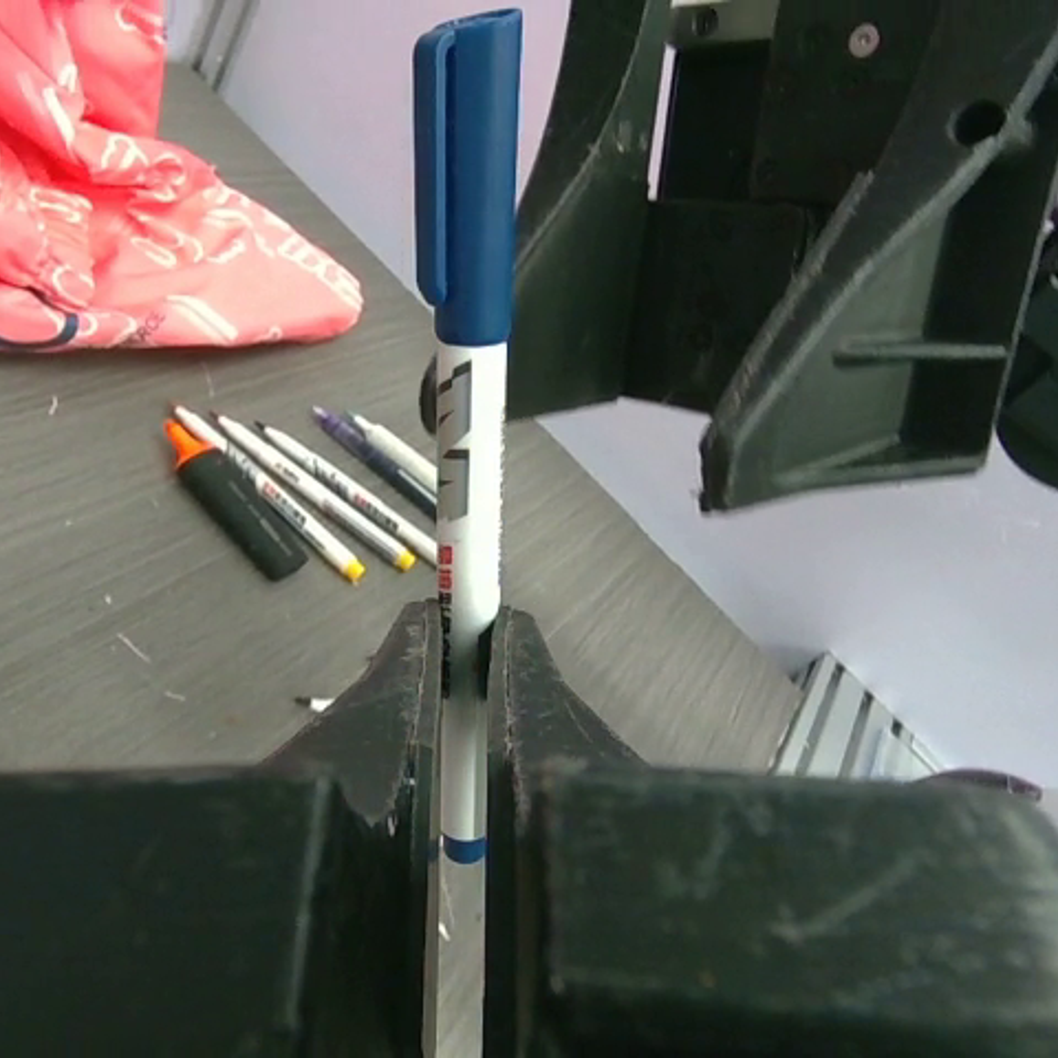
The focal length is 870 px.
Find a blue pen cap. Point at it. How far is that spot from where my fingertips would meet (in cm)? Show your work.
Where the fingertips would meet: at (460, 631), depth ≈ 14.9 cm
Blue pen cap: at (468, 56), depth ≈ 10.4 cm
Ahead = object depth − fingertip depth = 10.4 − 14.9 = -4.5 cm
Right of the fingertips ≈ 0.2 cm
Down from the fingertips ≈ -7.5 cm
Distance = √(ahead² + right² + down²) = √((-4.5)² + 0.2² + (-7.5)²) = 8.7 cm
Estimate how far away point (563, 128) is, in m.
0.192
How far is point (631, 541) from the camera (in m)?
0.617
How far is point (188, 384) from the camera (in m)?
0.472
